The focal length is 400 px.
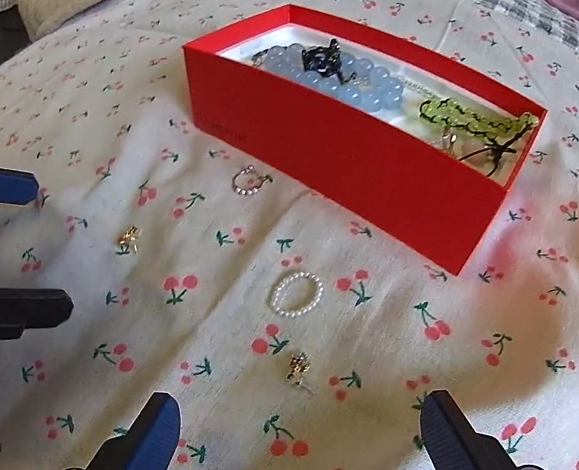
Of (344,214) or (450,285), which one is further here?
(344,214)

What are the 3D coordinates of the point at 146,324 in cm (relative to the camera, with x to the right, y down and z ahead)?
(-6.0, 3.6, 15.6)

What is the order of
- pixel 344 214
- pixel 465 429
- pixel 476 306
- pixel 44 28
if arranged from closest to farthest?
pixel 465 429, pixel 476 306, pixel 344 214, pixel 44 28

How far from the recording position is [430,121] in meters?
0.186

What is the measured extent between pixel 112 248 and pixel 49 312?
0.053 metres

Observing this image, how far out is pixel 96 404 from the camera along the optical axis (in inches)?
5.15

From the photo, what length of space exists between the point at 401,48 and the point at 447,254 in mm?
127

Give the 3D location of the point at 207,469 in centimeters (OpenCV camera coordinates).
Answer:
(-3.0, 8.0, 12.0)

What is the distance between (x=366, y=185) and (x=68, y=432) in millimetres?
162

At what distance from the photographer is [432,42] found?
1.040ft

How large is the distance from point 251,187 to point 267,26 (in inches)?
4.65

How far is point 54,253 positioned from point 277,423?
0.442 ft

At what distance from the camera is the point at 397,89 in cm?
19.7

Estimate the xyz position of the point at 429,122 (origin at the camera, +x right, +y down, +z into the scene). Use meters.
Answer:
(0.070, -0.058, 0.189)

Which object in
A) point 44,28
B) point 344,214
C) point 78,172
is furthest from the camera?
point 44,28

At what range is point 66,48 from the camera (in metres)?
0.364

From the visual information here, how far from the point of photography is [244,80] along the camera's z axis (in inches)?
7.32

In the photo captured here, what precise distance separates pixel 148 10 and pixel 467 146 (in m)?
0.423

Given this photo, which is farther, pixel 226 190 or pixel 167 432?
pixel 226 190

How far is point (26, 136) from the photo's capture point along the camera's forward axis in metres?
0.245

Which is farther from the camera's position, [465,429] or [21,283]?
[21,283]

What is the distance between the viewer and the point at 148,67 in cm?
28.1

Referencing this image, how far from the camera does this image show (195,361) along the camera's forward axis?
145 mm
